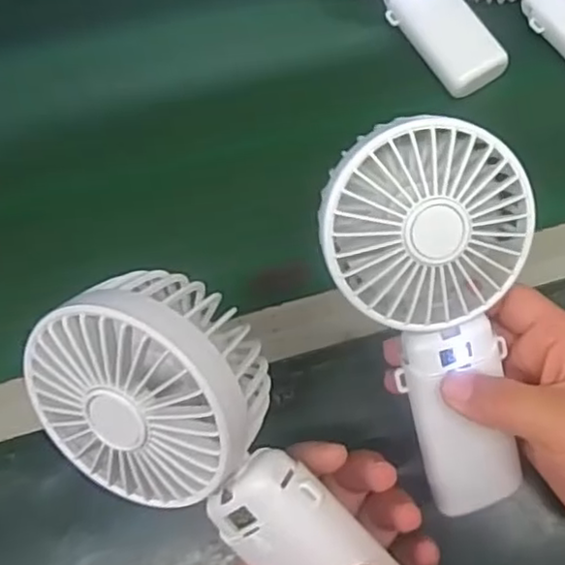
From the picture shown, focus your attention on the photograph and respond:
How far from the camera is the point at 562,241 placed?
0.36m

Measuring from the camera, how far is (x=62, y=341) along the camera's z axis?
0.26m

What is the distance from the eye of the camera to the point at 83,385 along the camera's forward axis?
0.880 feet

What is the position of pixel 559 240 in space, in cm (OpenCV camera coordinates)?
(16.6, -2.4, 36.6)

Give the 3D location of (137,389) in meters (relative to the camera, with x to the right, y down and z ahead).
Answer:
(-0.048, 0.036, 0.260)

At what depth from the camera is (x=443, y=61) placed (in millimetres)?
394

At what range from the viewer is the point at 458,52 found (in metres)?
0.39

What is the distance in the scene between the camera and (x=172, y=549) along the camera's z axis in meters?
0.36

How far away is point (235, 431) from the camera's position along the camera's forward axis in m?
0.26

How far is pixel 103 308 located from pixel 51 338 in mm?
25

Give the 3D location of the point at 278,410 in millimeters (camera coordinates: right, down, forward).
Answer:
(2, 65, 367)

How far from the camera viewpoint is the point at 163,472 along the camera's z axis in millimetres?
275

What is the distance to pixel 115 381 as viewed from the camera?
260mm
